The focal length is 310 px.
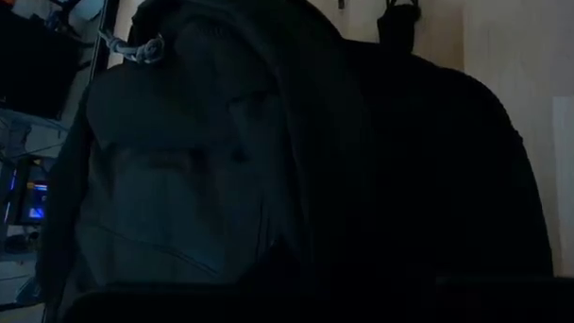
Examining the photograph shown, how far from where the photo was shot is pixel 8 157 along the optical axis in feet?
7.79

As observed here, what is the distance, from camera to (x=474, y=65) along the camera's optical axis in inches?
8.26

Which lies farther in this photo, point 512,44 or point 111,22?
point 111,22

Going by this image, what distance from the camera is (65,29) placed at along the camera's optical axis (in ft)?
10.67

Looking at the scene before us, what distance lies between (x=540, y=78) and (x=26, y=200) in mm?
2943

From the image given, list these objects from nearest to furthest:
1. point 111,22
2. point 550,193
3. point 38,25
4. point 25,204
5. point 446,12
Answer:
1. point 550,193
2. point 446,12
3. point 111,22
4. point 25,204
5. point 38,25

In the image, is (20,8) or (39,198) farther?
(20,8)

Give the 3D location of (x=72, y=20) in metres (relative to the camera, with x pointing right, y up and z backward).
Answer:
(-2.303, 1.512, -3.251)

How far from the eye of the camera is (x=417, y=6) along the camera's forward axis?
0.24m

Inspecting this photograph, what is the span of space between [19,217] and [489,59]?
295.4 centimetres

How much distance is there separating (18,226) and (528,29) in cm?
303.1

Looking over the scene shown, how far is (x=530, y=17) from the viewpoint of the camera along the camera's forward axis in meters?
0.20

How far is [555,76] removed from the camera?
0.18 metres

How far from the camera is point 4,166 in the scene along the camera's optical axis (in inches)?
92.57

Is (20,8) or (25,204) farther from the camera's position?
(20,8)

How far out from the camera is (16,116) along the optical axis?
2472 mm

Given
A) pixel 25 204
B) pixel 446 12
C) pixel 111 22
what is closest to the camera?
pixel 446 12

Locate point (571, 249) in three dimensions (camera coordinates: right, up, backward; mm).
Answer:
(155, -48, -164)

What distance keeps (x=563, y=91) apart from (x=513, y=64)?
3.2 centimetres

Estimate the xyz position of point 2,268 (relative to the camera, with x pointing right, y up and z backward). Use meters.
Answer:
(-2.338, -0.880, -2.483)

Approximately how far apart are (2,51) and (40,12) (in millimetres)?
782

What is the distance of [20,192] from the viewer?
2.23 metres
